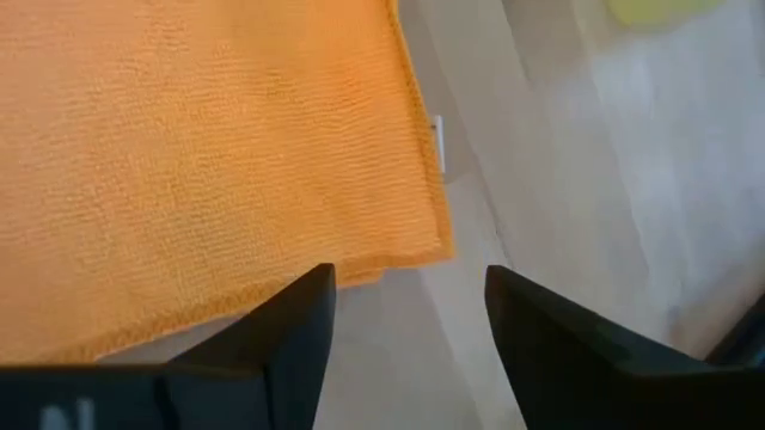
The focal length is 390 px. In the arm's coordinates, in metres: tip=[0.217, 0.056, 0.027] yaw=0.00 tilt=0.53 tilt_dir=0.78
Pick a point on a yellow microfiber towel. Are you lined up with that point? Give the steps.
Yellow microfiber towel: pixel (219, 163)
Going straight down, the gripper lands at: (366, 263)
Offset right in the picture: about -0.053 m
Offset up in the picture: about 0.035 m
Picture right, in the arm's axes = (cos(yaw), sin(yaw)) = (cos(0.00), sin(0.00)) = (1.000, 0.000)
Picture up, in the arm's axes = (-sin(yaw), cos(yaw)) = (0.000, 1.000)
Move = offset right * picture right + offset up * picture up = -0.053 * (1.000, 0.000) + 0.035 * (0.000, 1.000) = (-0.053, 0.035) m
New position = tip + move = (0.217, 0.056) + (-0.053, 0.035) = (0.164, 0.091) m
Length of the move = sqrt((-0.053)^2 + 0.035^2) = 0.064 m
Lined up (within 0.02 m)? 0.064 >= 0.02, so no
